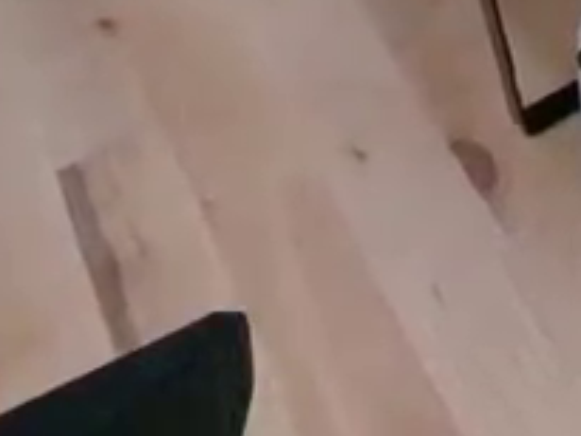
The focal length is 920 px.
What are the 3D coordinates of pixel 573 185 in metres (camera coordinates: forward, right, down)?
(0.294, 0.093, -0.011)

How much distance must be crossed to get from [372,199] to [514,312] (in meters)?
0.065

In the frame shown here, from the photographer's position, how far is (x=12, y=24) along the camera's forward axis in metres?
0.417

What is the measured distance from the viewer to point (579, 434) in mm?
259

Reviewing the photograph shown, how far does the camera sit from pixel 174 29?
0.385m

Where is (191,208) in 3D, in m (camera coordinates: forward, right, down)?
(0.343, -0.033, -0.004)

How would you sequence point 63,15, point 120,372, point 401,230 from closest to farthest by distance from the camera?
point 120,372 → point 401,230 → point 63,15

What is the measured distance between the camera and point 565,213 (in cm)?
29.0

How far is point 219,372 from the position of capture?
102 mm

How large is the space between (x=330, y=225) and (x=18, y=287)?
0.114m

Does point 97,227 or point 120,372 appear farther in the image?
point 97,227

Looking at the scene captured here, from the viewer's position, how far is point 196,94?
1.199 feet

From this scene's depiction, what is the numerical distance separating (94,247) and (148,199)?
0.025 metres

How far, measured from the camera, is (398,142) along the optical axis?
325mm

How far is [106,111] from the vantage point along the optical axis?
0.377 m

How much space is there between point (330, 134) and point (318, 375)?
0.292ft

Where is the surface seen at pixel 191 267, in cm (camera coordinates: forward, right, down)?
(33.2, -3.2, 1.7)

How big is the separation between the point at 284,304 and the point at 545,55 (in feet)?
0.416

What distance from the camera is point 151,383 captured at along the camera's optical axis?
0.089 meters

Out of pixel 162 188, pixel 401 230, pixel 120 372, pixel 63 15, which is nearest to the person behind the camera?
pixel 120 372

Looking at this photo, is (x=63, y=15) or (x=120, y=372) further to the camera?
(x=63, y=15)

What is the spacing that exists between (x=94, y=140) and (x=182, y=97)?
0.120ft
